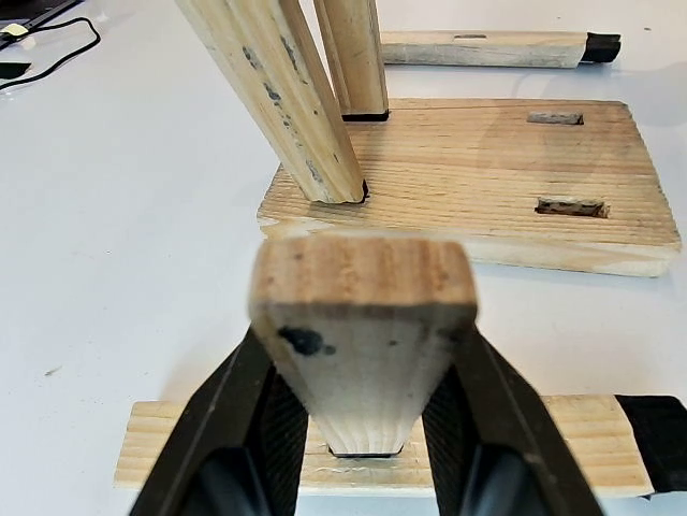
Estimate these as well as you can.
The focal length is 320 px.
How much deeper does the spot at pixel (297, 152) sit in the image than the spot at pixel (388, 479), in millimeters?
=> 58 millimetres farther.
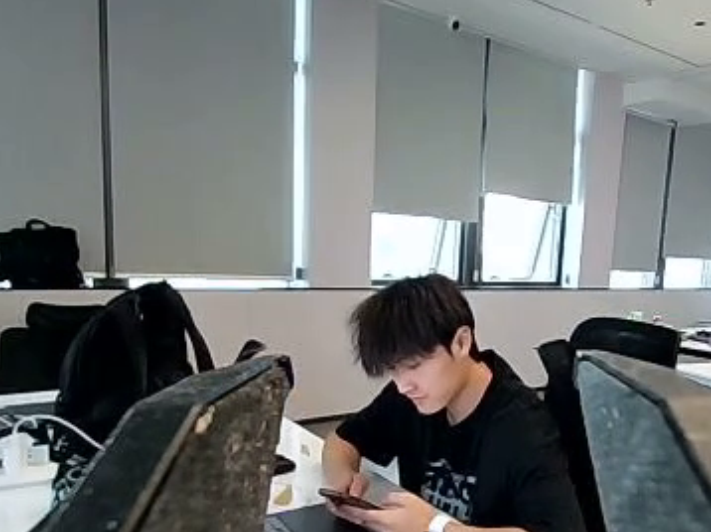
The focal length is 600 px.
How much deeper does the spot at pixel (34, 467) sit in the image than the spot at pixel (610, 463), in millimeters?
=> 1054 millimetres farther.
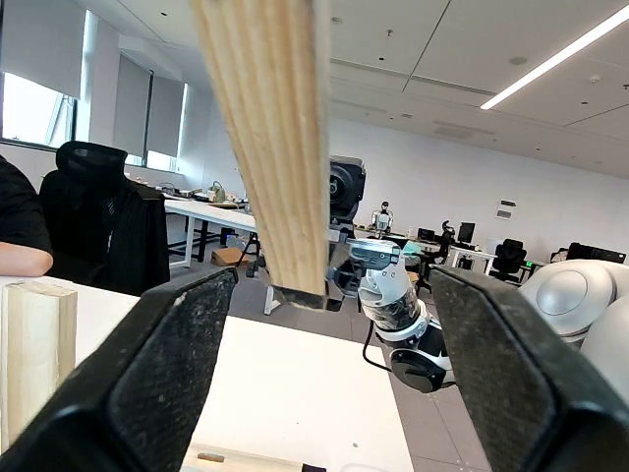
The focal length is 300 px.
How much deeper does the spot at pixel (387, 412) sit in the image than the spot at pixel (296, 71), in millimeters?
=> 429 millimetres farther.
